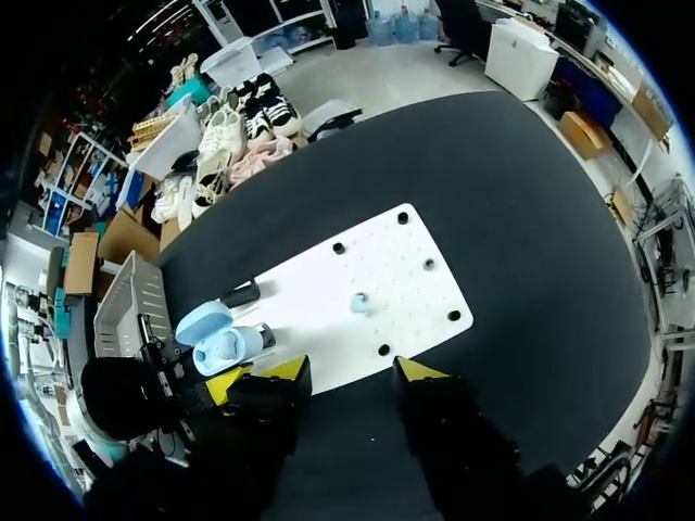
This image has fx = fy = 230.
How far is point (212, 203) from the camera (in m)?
0.613
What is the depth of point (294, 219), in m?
0.293
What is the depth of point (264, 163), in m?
0.549
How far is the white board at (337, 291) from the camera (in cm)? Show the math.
True size ≈ 15.8 cm
Endpoints: (316, 246), (376, 371)
Size in the image = √((376 - 316)² + (371 - 246)²) = 139 px
Depth = focal length × true size / size in the image = 230 × 15.8 / 139 = 26.1 cm
